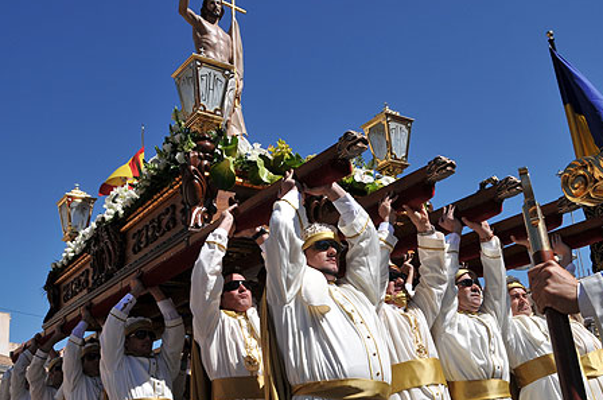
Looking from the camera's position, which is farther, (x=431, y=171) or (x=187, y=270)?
(x=187, y=270)

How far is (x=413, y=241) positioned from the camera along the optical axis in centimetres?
573

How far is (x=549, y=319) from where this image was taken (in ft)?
7.09

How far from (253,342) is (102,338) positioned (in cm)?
140

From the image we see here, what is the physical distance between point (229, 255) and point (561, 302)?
3696mm

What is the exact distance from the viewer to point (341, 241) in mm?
5012

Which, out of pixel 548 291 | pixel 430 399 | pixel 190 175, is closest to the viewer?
pixel 548 291

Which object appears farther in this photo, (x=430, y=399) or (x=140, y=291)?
(x=140, y=291)

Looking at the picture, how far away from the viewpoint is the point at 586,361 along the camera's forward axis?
5430mm

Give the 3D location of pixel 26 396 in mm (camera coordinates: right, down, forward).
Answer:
(-3114, 2224, 7818)

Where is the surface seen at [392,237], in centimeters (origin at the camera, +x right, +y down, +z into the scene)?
(62, 26, 470)

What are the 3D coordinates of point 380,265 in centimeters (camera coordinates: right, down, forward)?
(51, 43, 450)

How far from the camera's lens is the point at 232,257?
5.55 m

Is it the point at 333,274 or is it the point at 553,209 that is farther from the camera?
the point at 553,209

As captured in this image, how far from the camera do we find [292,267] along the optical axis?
391cm

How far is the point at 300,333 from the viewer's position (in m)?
3.78

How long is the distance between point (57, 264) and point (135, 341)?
3.16 metres

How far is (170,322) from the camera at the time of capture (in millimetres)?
5463

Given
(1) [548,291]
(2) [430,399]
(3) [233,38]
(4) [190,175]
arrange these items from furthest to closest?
(3) [233,38], (4) [190,175], (2) [430,399], (1) [548,291]

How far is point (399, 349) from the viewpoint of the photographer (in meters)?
4.47

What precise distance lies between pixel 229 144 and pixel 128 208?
1.52 m

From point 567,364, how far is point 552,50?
8.84m

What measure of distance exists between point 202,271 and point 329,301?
3.14ft
